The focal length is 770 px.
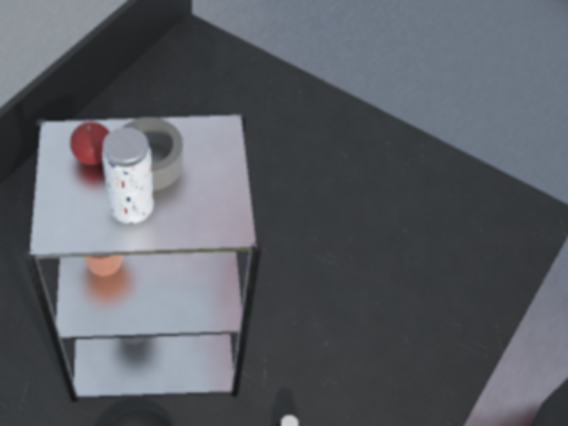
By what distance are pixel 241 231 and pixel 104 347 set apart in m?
0.61

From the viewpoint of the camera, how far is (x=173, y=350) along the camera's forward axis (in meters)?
1.61

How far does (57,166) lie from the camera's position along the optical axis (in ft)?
3.79

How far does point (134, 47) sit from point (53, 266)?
66.3cm

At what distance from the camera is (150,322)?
4.377ft

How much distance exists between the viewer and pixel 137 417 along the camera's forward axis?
59.35 inches

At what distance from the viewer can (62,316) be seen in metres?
1.32

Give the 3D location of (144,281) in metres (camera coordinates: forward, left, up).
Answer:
(1.376, 0.249, -0.123)

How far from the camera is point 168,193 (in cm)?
115.0

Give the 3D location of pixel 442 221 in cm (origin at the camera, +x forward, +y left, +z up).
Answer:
(187.7, -36.0, -1.7)

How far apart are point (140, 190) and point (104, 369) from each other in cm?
64.7

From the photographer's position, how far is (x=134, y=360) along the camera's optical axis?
158.5 cm

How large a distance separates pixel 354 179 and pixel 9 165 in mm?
835

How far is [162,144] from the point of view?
1.19 m

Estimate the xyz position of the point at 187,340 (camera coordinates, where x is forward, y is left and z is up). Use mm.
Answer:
(1624, 203, -266)

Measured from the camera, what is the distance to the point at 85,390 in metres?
1.54

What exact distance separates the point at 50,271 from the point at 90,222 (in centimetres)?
63.7
